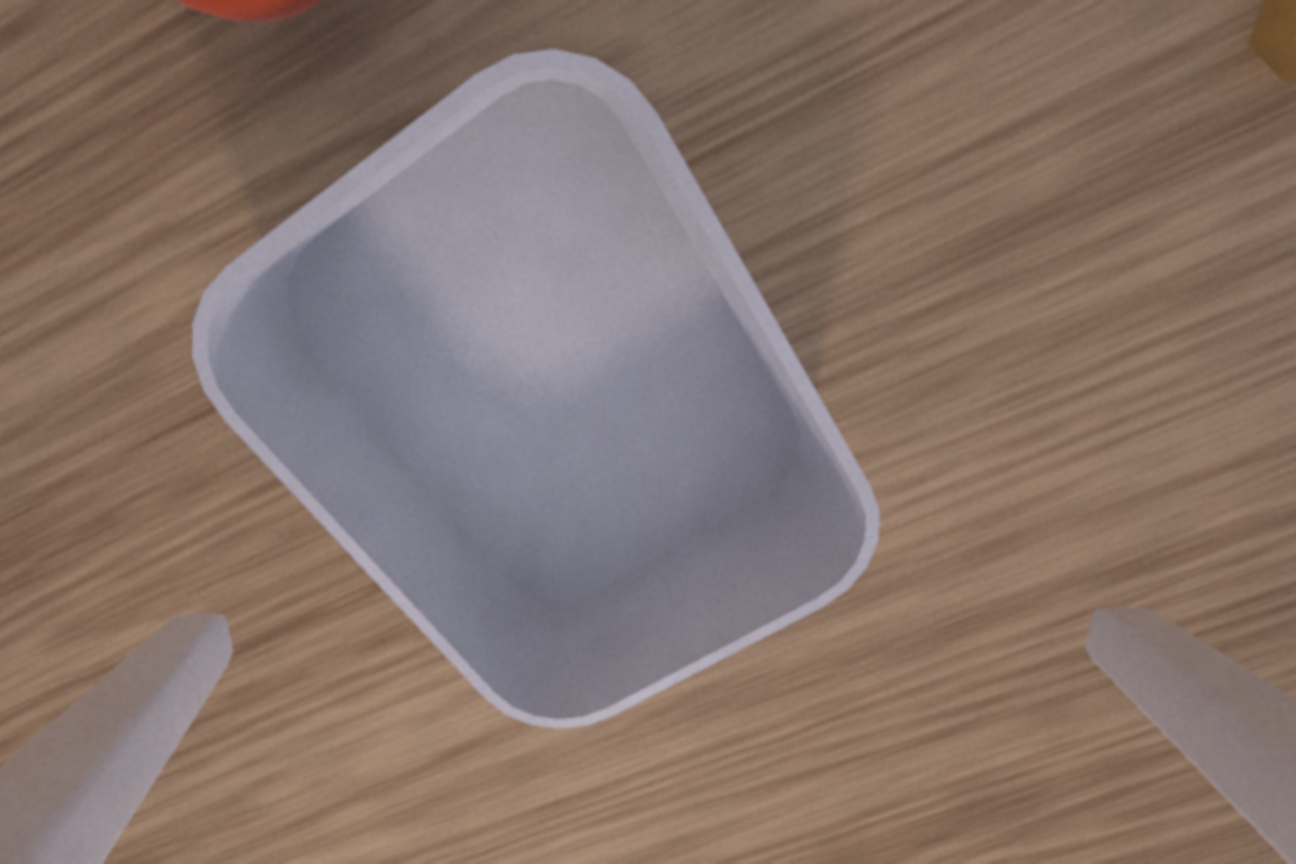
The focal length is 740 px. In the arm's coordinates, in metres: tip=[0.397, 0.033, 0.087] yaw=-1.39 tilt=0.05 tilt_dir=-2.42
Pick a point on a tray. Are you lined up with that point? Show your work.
Tray: at (540, 396)
Going straight down, the gripper lands at: (611, 409)
Gap right in the image ~ -0.016 m
Gap up in the image ~ 0.004 m
Image right, in the arm's axes = (cos(yaw), sin(yaw)) = (cos(-1.39), sin(-1.39)) = (0.180, -0.984)
Image up, in the arm's axes = (-sin(yaw), cos(yaw)) = (0.984, 0.180)
Move = gap right * image right + gap up * image up = -0.016 * (0.180, -0.984) + 0.004 * (0.984, 0.180) = (0.001, 0.016) m
Target = tip + move = (0.397, 0.033) + (0.001, 0.016) = (0.398, 0.049) m
Length of the move = sqrt(0.001**2 + 0.016**2) = 0.016 m
Lined up (within 0.02 m)? 0.016 < 0.02, so yes
